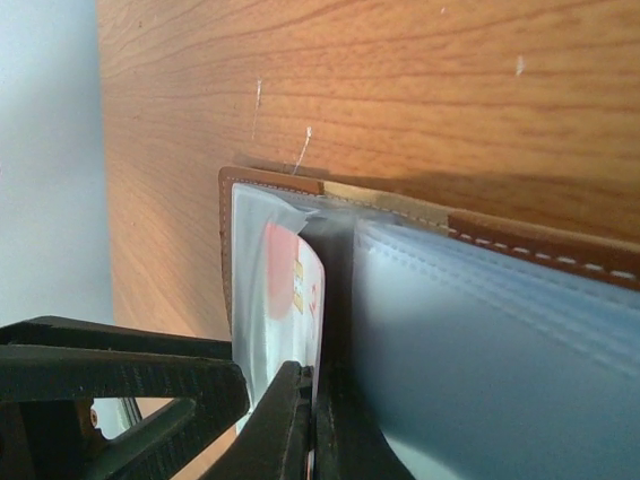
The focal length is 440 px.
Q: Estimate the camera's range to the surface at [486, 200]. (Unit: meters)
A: about 0.071 m
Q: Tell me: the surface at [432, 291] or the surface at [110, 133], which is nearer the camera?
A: the surface at [432, 291]
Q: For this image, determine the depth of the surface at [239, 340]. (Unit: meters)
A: about 0.154 m
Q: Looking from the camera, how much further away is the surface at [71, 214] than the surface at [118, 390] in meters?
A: about 0.375 m
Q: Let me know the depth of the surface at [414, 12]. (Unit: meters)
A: about 0.078 m
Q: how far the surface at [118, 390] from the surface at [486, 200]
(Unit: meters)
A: about 0.101 m
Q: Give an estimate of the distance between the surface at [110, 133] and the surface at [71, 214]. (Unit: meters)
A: about 0.161 m
